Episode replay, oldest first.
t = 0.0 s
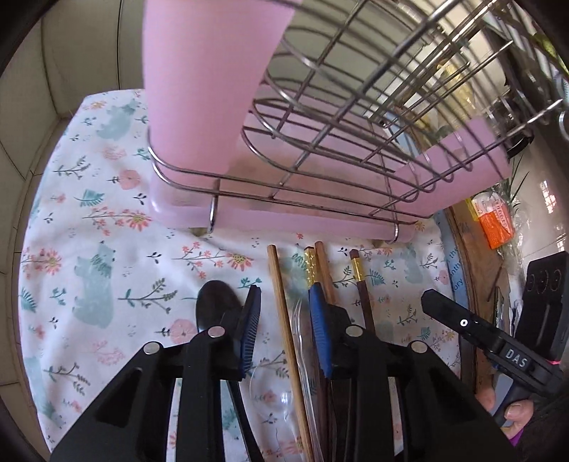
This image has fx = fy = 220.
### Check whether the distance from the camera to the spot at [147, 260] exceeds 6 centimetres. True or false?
True

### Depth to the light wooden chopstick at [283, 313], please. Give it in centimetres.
About 15.8 centimetres

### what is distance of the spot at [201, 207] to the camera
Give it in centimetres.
About 13.4 centimetres

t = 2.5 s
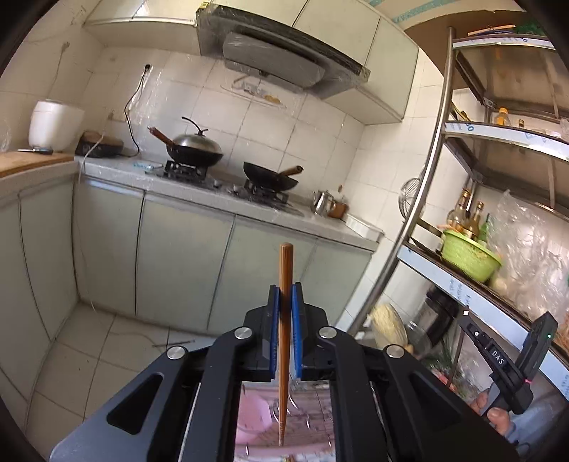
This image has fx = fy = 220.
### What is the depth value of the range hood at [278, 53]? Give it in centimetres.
About 85.5 centimetres

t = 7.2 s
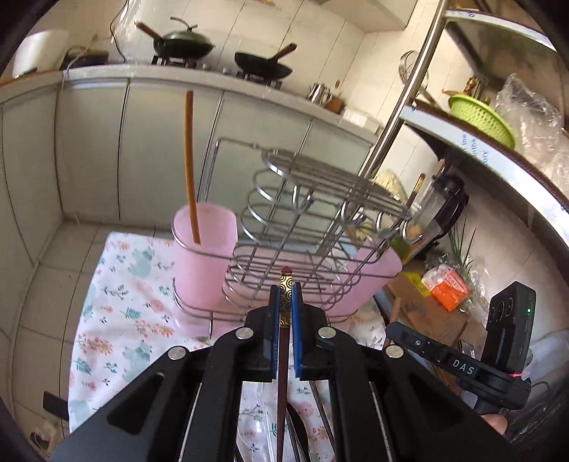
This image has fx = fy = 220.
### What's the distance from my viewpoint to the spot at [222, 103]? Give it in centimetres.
About 70.3 centimetres

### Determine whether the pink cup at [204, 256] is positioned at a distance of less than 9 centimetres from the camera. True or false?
False

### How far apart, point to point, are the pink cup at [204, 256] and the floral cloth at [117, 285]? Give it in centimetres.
About 19.6 centimetres

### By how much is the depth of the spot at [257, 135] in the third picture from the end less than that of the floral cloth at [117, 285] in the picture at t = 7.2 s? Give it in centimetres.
7.7 centimetres

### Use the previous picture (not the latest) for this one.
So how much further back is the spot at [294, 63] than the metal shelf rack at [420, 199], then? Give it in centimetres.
About 40.2 centimetres

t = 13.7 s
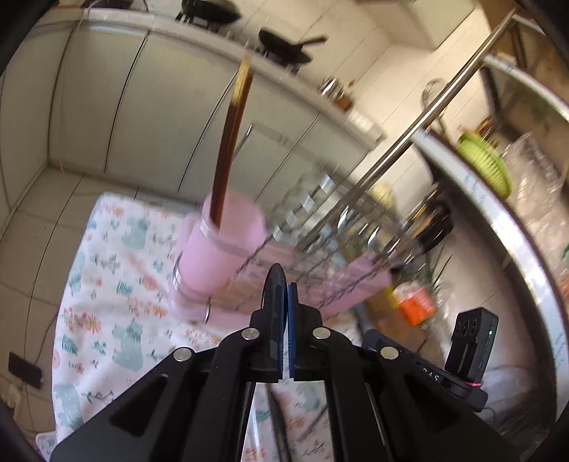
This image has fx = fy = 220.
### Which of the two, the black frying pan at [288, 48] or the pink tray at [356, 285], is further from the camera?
The black frying pan

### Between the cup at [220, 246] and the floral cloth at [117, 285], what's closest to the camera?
The cup

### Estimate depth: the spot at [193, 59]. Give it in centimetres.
About 53.3 centimetres

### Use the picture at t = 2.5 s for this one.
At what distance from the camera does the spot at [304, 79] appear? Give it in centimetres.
About 107.4 centimetres

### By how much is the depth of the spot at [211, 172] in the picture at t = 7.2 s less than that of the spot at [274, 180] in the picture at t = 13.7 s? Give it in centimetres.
18.5 centimetres

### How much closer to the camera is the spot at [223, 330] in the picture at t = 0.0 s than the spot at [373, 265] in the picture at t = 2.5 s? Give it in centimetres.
107.0 centimetres

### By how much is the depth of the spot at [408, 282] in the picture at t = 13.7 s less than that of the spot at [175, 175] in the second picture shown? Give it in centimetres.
28.9 centimetres

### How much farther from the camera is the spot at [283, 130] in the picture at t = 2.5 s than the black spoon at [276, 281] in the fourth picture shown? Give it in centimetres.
120.6 centimetres

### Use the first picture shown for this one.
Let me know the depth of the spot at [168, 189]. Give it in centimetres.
About 12.7 centimetres

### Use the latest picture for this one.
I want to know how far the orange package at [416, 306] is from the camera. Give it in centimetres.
About 54.2 centimetres

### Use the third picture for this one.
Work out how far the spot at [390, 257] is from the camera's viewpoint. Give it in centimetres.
About 26.5 centimetres

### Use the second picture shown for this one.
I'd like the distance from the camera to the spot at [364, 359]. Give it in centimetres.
About 6.6 centimetres

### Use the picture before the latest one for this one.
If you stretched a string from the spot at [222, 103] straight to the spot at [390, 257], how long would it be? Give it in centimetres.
About 78.6 centimetres

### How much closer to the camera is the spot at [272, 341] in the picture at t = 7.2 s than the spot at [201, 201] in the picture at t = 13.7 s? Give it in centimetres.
97.9 centimetres

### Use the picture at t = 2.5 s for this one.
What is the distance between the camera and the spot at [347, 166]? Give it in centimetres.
About 154.6 centimetres

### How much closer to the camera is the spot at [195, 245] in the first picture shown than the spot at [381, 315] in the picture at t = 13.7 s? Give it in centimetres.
32.6 centimetres

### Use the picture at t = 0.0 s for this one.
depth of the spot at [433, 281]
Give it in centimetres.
About 25.0 centimetres

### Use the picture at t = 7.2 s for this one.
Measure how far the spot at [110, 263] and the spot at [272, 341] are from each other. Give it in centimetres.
About 32.1 centimetres

